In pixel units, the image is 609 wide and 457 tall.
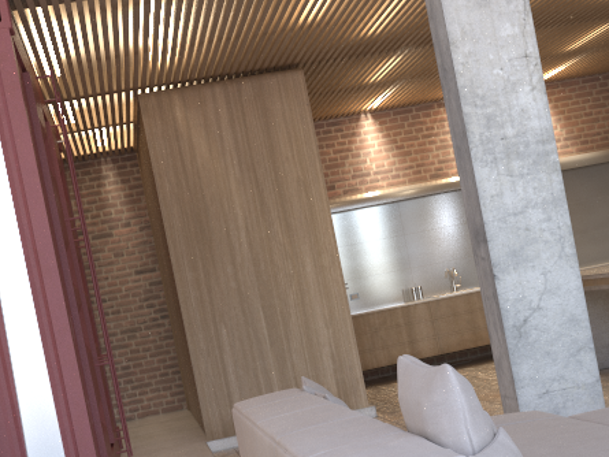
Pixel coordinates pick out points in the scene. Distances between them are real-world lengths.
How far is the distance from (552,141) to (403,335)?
22.8 ft

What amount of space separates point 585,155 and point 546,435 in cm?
1034

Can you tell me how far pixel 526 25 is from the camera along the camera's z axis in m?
7.11

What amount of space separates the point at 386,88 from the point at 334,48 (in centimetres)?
285

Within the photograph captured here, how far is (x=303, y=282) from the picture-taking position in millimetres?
10747

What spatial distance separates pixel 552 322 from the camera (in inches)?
275

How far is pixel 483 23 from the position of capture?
7.07m

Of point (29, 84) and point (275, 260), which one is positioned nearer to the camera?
point (29, 84)

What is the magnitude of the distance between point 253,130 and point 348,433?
7.38 metres

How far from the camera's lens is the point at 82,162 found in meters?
14.5

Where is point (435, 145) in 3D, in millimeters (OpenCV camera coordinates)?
(1655, -1031, 15141)

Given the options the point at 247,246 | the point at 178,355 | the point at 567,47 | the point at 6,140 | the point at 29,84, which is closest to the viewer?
the point at 6,140

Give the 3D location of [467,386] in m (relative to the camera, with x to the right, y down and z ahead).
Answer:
(0.43, 0.41, 3.10)

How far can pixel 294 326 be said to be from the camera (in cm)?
1071

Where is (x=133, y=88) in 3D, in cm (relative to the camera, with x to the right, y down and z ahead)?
(-149, -122, 1073)

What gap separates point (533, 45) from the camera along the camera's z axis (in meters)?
7.10

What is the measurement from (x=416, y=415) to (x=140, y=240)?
11529mm

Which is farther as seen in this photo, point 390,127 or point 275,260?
point 390,127

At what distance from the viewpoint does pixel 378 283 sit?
14.5 metres

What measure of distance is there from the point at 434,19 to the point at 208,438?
15.7ft

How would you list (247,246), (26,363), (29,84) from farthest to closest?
(247,246) → (29,84) → (26,363)

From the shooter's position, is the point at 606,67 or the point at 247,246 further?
the point at 606,67

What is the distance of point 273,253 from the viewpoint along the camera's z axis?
10.7 metres
